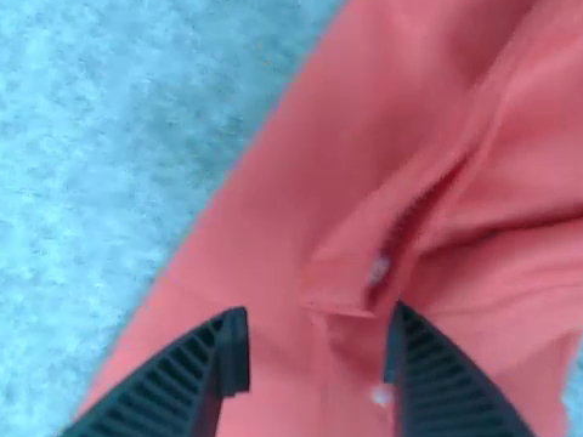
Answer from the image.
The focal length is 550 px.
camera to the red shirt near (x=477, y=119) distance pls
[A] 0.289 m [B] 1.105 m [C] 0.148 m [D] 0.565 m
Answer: [C] 0.148 m
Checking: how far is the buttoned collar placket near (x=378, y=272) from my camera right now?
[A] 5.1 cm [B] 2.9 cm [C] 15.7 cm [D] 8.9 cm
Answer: [C] 15.7 cm
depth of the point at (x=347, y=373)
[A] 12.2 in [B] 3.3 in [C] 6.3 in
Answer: [C] 6.3 in
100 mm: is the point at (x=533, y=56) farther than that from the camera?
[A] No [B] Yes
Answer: [B] Yes
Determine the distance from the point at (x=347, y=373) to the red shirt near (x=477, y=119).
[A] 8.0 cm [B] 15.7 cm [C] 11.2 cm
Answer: [A] 8.0 cm
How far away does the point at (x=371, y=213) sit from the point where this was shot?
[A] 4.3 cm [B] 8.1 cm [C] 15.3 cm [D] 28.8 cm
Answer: [C] 15.3 cm
